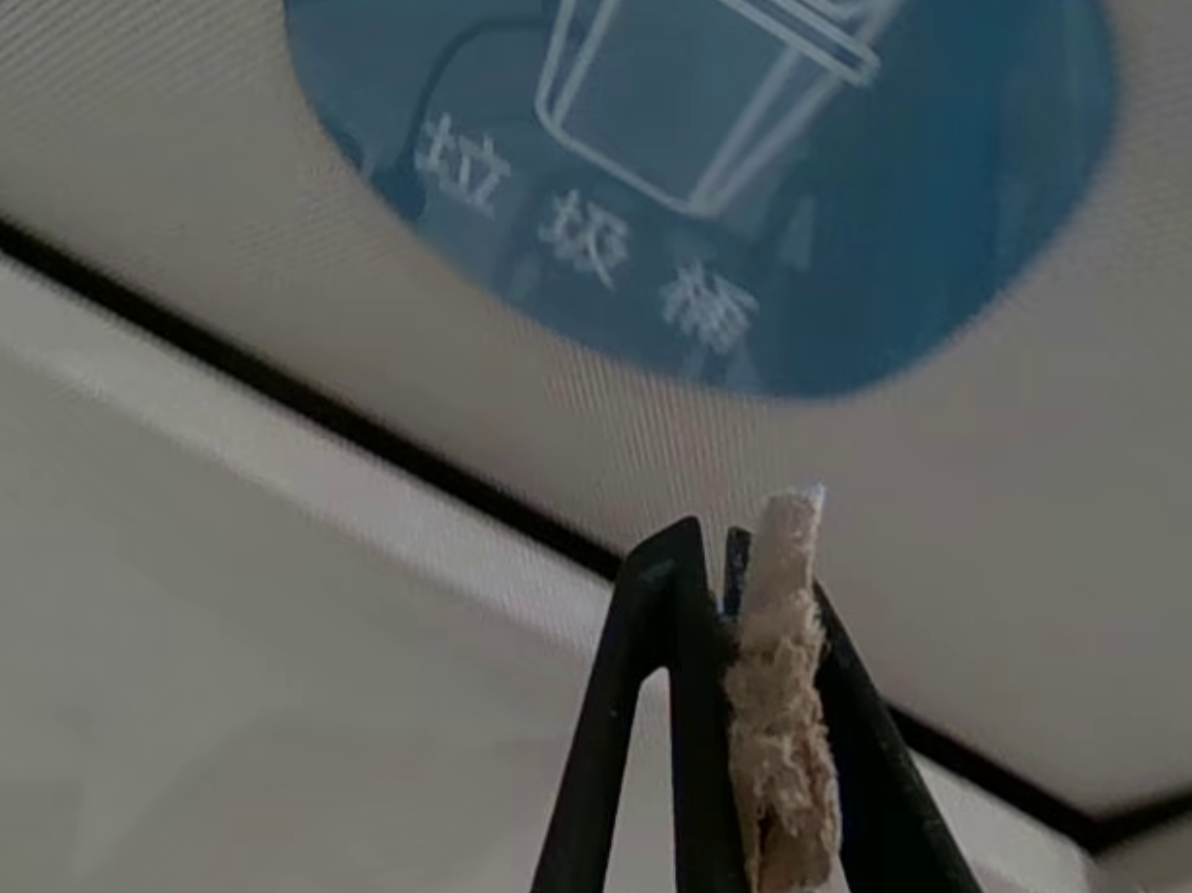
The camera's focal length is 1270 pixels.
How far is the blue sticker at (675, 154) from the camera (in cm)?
17.2
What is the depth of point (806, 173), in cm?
16.0
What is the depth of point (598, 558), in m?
0.24
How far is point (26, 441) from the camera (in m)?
0.24
